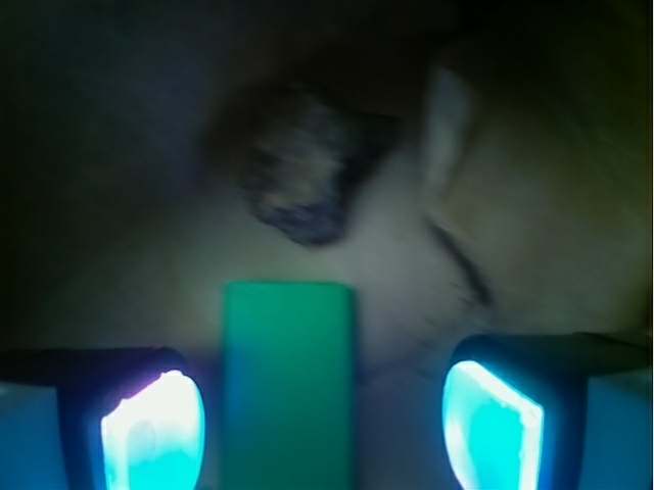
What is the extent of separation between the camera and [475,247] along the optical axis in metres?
0.088

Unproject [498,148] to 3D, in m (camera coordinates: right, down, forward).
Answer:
(0.050, -0.027, 0.087)

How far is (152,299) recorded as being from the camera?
91 millimetres

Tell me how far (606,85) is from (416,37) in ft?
0.179

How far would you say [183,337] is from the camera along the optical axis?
0.089m

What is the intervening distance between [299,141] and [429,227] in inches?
1.74

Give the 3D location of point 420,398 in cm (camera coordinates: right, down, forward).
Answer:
(2.8, 3.8, 8.3)

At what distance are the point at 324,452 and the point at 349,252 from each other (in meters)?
0.048

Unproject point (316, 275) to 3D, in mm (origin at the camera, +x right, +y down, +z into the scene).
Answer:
(1, 7, 90)

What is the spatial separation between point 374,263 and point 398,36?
0.064m

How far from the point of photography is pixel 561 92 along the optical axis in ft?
0.283

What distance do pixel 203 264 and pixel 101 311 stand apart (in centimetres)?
3.2

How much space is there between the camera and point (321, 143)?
6.7 cm

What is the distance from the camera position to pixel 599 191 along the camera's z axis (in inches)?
3.40

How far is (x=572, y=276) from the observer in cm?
8.5

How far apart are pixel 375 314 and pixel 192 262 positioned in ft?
0.167

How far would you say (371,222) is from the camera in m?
0.091

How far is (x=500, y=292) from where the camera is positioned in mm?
87
